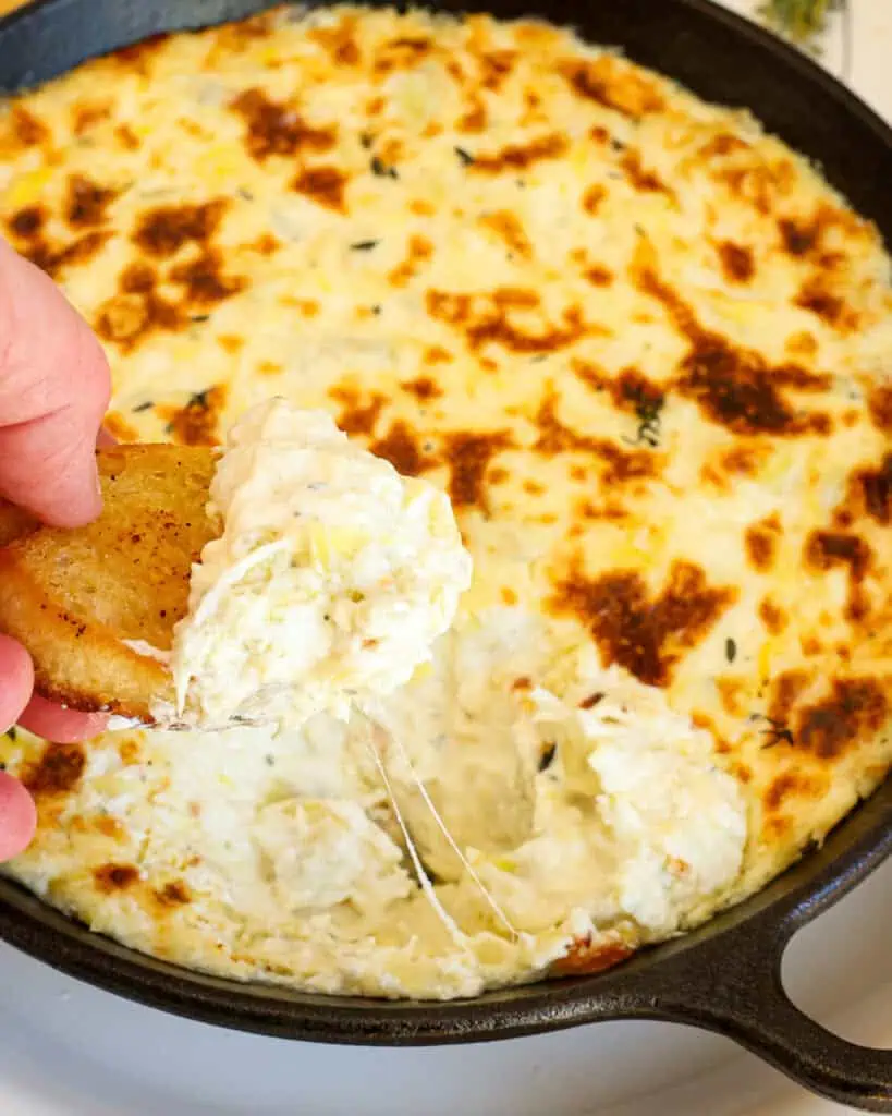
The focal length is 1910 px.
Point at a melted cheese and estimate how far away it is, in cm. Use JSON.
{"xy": [312, 575], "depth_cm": 31.1}
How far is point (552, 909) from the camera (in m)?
0.36
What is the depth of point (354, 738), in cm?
38.9
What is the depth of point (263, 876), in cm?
37.8
